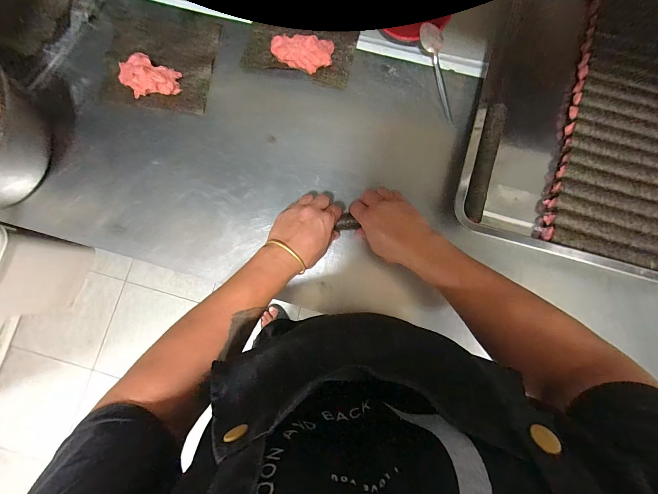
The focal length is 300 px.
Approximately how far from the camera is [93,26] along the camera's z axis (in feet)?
1.859

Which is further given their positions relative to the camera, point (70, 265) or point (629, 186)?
point (70, 265)

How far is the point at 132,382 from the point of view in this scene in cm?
28.3

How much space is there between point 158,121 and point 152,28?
0.625ft

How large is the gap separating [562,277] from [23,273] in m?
1.742

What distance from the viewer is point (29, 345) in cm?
127.7

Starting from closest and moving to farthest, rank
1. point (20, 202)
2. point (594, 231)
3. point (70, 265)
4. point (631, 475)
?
point (631, 475), point (594, 231), point (20, 202), point (70, 265)

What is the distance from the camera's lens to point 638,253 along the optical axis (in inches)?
18.18

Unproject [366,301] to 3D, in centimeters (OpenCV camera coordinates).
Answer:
(6.5, 9.5, 51.3)

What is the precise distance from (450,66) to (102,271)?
4.981 feet

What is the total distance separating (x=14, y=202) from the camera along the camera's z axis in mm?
518

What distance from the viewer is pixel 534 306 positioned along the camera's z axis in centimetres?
32.7

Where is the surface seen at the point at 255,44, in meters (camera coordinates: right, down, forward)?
(-0.137, -0.378, 0.556)

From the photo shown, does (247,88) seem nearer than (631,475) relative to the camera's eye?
No

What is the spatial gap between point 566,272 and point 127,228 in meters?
0.756

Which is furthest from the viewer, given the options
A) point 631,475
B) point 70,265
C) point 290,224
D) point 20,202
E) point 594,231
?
point 70,265

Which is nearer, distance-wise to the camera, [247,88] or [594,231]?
[594,231]

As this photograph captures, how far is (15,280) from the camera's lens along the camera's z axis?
1.172 meters

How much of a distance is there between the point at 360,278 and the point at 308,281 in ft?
0.294

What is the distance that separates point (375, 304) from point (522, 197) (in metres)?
0.306

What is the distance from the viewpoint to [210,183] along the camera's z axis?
0.534m

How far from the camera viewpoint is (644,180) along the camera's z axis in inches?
18.85

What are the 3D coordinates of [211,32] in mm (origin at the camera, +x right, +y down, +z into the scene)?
(-220, -402, 558)
